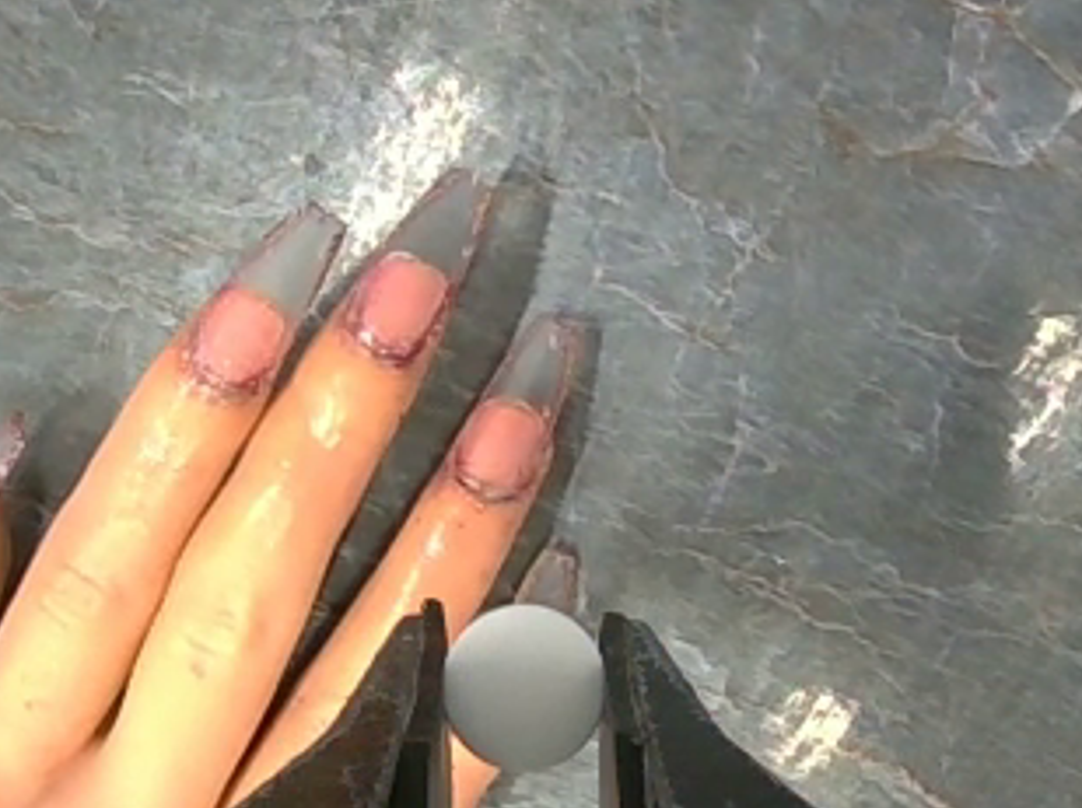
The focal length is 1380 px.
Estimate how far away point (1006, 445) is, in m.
0.165
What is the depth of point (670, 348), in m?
0.173
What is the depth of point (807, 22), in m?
0.159
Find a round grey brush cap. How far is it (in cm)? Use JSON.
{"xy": [523, 666], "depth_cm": 14.0}
